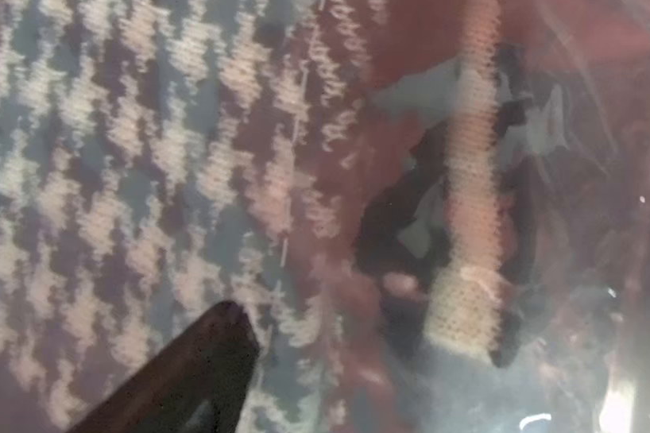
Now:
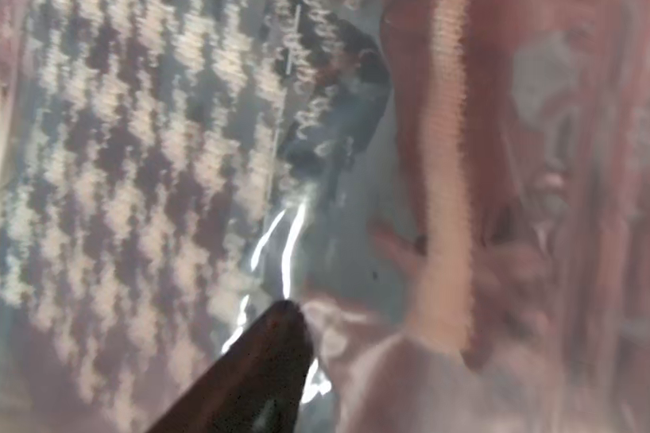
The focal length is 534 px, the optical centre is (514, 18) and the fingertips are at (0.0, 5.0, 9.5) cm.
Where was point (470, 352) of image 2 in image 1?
[497, 350]
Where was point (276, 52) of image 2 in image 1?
[300, 64]
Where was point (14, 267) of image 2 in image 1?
out of view
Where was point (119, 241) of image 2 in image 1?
[99, 256]
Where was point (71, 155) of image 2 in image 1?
[31, 164]
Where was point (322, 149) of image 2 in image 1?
[347, 162]
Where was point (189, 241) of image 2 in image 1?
[194, 255]
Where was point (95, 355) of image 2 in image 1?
[71, 378]
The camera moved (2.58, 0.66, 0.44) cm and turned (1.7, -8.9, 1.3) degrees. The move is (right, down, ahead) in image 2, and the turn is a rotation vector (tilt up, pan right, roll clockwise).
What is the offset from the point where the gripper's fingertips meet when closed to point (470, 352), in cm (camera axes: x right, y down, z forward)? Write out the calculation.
Match in image 1: (497, 350)
Lens distortion: small
With the camera's turn undone = (497, 350) rotated by (-1.7, 8.9, -1.3) degrees = (589, 375)
Parallax in x = 589 − 470 = 119 px
Pixels from centre = 589 − 514 = 75 px
Depth = (focal length × move right − pixels from centre × move ahead) ÷ parallax = (534 × 2.58 − 75 × 0.44) ÷ 119 = (1377.72 − 33) ÷ 119 = 1344.72 ÷ 119 = 11.3 cm
Right of the camera ≈ -0.9 cm
Down from the camera ≈ 6.6 cm
Offset = (right, down, depth) − fingertips = (-0.9, 6.6, 11.3) − (0.0, 5.0, 9.5) = (-0.9, 1.6, 1.8) cm
If I closed now, would that point be between the fingertips? no
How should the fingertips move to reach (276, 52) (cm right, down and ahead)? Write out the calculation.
Match in image 1: (300, 64)
Lens distortion: small
With the camera's turn undone = (300, 64) rotated by (-1.7, 8.9, -1.3) degrees = (392, 81)
Parallax in x = 392 − 276 = 116 px
Pixels from centre = 392 − 514 = -122 px
Depth = (focal length × move right − pixels from centre × move ahead) ÷ parallax = (534 × 2.58 − (-122) × 0.44) ÷ 116 = (1377.72 − (-53.68)) ÷ 116 = 1431.4 ÷ 116 = 12.3 cm
Right of the camera = (x − centre x) × depth ÷ focal length = (276 − 514) × 12.3 ÷ 534 = -5.5 cm
Down from the camera = (y − centre y) × depth ÷ focal length = (52 − 18) × 12.3 ÷ 534 = 0.8 cm
Offset = (right, down, depth) − fingertips = (-5.5, 0.8, 12.3) − (0.0, 5.0, 9.5) = (-5.5, -4.2, 2.8) cm
If I closed now, would that point be between the fingertips? no
